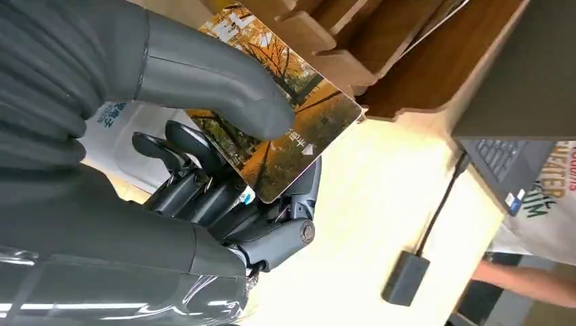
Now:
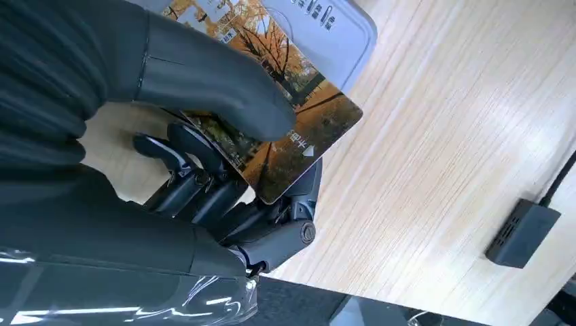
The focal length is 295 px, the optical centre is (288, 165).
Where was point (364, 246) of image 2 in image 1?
[290, 291]
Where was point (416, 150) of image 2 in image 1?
[326, 216]
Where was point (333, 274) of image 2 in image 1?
[266, 315]
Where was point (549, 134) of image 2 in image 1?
[416, 204]
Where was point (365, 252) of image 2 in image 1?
[291, 296]
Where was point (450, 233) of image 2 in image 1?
[355, 279]
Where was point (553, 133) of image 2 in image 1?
[418, 204]
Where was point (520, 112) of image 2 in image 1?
[395, 190]
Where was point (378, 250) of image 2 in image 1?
[301, 294]
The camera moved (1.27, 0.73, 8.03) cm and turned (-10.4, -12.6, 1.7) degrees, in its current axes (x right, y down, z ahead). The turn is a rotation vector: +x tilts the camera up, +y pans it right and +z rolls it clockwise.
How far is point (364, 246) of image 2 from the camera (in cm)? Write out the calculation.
Same point in image 1: (290, 291)
Lens distortion: small
With the camera's turn undone = (290, 291) rotated by (10.4, 12.6, -1.7) degrees = (357, 233)
Shift in y = 233 - 246 = -13 px
Pixels from centre = 233 - 165 = 68 px
Depth = (focal length * move down - pixels from centre * move ahead) / shift = (295 * 0.73 - 68 * 8.03) / (-13) = (215.35 - 546.04) / (-13) = -330.69 / (-13) = 25.4 cm
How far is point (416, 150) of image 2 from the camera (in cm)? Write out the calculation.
Same point in image 1: (326, 216)
Lens distortion: small
With the camera's turn undone = (326, 216) rotated by (10.4, 12.6, -1.7) degrees = (395, 161)
Shift in x = 395 - 416 = -21 px
Pixels from centre = 395 - 288 = 107 px
Depth = (focal length * move right - pixels from centre * move ahead) / shift = (295 * 1.27 - 107 * 8.03) / (-21) = (374.65 - 859.21) / (-21) = -484.56 / (-21) = 23.1 cm
